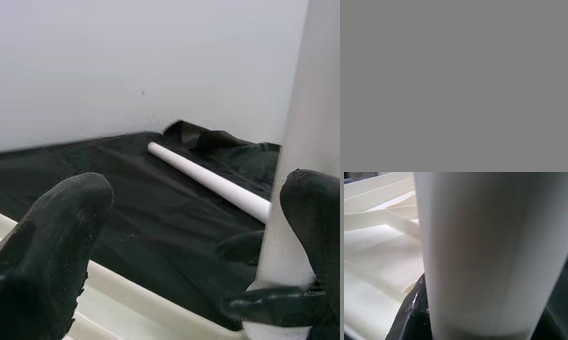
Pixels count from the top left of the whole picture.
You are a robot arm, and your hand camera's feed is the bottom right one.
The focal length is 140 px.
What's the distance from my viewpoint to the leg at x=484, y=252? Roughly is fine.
Its depth is about 5cm.
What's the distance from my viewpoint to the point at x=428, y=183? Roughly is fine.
Its depth is about 5cm.
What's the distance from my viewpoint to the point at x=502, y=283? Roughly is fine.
Its depth is about 5cm.
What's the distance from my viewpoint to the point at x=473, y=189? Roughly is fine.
Its depth is about 4cm.
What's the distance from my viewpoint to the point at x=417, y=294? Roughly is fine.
Its depth is about 6cm.
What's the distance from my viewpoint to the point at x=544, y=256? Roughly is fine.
Its depth is about 5cm.
